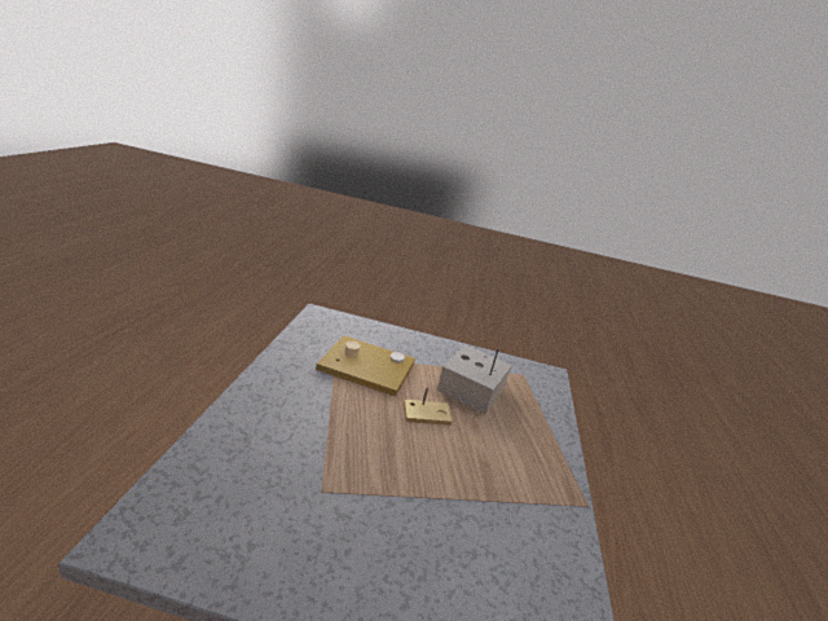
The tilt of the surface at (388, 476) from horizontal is 0 deg.
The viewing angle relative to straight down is 63 deg.
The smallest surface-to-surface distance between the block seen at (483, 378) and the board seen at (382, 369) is 2.6 inches.
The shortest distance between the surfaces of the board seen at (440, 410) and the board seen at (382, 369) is 0.9 inches.
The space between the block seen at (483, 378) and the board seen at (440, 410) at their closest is 1.3 inches.
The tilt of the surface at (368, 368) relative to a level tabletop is 0 deg.
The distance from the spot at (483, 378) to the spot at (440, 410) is 4.0 inches.
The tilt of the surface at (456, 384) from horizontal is 90 deg.
